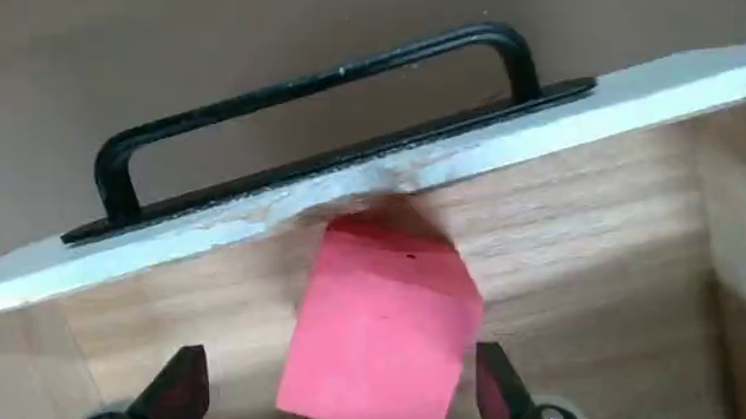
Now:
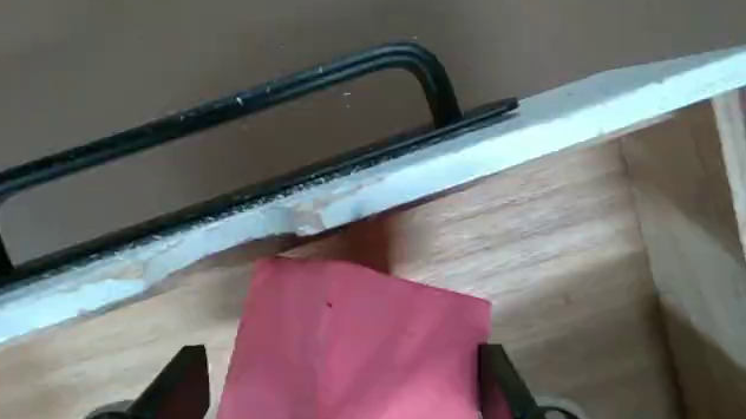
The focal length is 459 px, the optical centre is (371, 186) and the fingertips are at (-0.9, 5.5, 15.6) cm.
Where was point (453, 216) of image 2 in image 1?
[522, 185]
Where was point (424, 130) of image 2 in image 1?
[508, 103]
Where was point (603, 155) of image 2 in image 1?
[675, 134]
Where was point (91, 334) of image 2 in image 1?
[192, 271]
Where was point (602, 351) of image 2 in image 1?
[653, 320]
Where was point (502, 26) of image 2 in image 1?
[573, 2]
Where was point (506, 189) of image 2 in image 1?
[578, 162]
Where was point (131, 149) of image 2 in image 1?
[242, 112]
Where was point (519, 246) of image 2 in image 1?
[583, 216]
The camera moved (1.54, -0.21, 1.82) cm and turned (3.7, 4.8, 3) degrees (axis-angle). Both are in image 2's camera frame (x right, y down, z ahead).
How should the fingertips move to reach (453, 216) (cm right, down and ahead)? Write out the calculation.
In image 1: (522, 185)
Lens distortion: small
Without the rotation = (522, 185) rotated by (-3.7, -4.8, -3) degrees = (481, 208)
Shift in x = 481 - 453 = 28 px
Pixels from centre = 481 - 371 = 110 px
Depth = (focal length × move right - pixels from centre × move ahead) / shift = (459 × 1.54 - 110 × 1.82) / 28 = (706.86 - 200.2) / 28 = 506.66 / 28 = 18.1 cm
Right of the camera = (x - centre x) × depth / focal length = (453 - 371) × 18.1 / 459 = 3.2 cm
Down from the camera = (y - centre y) × depth / focal length = (216 - 186) × 18.1 / 459 = 1.2 cm
Offset = (right, down, depth) - fingertips = (3.2, 1.2, 18.1) - (-0.9, 5.5, 15.6) = (4.1, -4.3, 2.5) cm
Between the fingers? no
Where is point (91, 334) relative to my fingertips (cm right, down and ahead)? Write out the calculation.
In image 1: (192, 271)
Lens distortion: small
Without the rotation = (192, 271) rotated by (-3.7, -4.8, -3) degrees = (149, 317)
Shift in x = 149 - 91 = 58 px
Pixels from centre = 149 - 371 = -222 px
Depth = (focal length × move right - pixels from centre × move ahead) / shift = (459 × 1.54 - (-222) × 1.82) / 58 = (706.86 - (-404.04)) / 58 = 1110.9 / 58 = 19.2 cm
Right of the camera ≈ -11.9 cm
Down from the camera ≈ 6.3 cm
Offset = (right, down, depth) - fingertips = (-11.9, 6.3, 19.2) - (-0.9, 5.5, 15.6) = (-11.0, 0.8, 3.6) cm
Between the fingers? no
